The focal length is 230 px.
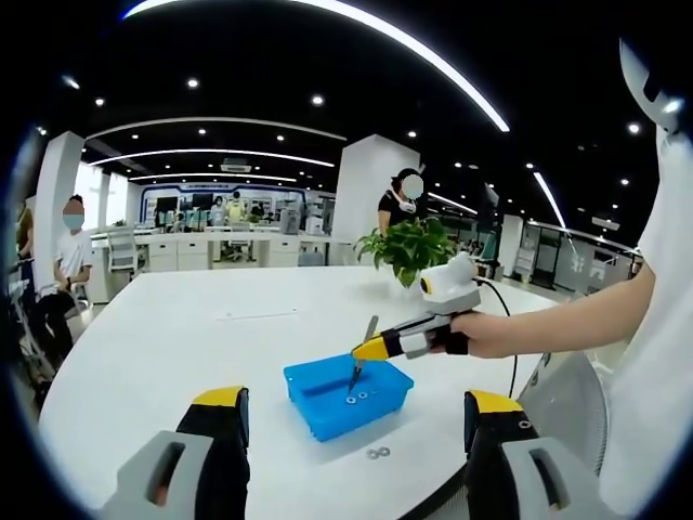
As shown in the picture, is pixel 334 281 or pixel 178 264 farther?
pixel 178 264

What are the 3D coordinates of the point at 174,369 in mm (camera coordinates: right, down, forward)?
(-344, 164, 295)

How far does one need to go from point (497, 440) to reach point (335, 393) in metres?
0.33

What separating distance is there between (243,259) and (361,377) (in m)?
5.04

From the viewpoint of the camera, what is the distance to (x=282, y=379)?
1.179 ft

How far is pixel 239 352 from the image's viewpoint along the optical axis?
408 millimetres

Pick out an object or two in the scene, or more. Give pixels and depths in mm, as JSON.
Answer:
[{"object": "container", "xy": [324, 405], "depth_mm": 312}, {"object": "loose washers", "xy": [377, 453], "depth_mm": 236}]

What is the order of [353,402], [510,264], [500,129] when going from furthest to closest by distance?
1. [510,264]
2. [500,129]
3. [353,402]

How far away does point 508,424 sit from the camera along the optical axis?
0.07 meters

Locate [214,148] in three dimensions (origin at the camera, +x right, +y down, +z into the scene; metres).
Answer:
(-3.101, -2.828, 3.526)

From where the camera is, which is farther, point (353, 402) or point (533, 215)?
point (533, 215)

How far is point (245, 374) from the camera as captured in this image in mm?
349

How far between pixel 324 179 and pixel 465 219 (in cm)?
375.9

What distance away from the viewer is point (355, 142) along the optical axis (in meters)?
3.36

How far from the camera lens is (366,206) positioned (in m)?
3.19

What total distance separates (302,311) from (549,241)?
20.351ft

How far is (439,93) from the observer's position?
69.70 inches

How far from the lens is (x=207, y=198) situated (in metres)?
4.33
